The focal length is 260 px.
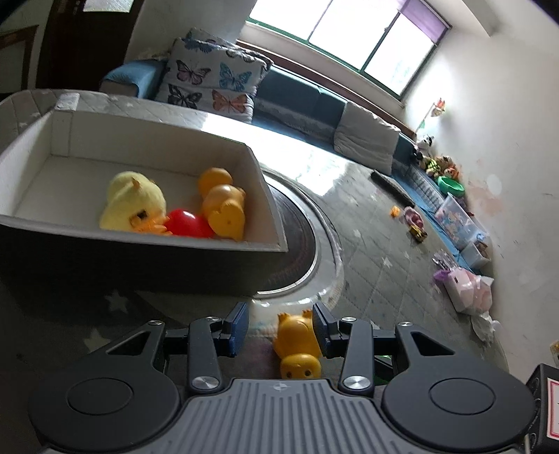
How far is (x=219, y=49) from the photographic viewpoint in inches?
46.66

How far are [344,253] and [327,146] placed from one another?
1694mm

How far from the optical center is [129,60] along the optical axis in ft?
4.153

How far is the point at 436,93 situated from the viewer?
2.070 meters

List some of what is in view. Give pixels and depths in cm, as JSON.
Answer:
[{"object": "grey star-patterned mat", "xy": [115, 301], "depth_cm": 18.0}, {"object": "fluffy yellow plush chick", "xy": [130, 203], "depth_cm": 19.1}, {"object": "small orange plastic duck", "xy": [297, 344], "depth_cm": 19.9}]

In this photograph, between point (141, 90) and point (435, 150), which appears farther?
point (435, 150)

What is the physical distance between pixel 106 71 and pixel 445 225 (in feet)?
9.559

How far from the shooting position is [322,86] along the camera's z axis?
200.9 centimetres

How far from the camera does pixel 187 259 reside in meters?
0.179

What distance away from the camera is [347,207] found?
1.589 feet

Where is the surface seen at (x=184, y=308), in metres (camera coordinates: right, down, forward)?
(-0.084, 0.055, 0.209)

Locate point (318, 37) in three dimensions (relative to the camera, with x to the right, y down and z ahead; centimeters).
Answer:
(37.0, -209.6, 196.9)

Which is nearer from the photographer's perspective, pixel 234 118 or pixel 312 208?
pixel 312 208

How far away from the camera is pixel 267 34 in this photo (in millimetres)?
1798

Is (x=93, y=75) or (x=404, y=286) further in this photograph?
(x=93, y=75)

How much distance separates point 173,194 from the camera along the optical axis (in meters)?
0.292

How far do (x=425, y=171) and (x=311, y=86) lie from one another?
1327 millimetres

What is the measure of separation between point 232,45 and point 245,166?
1568mm
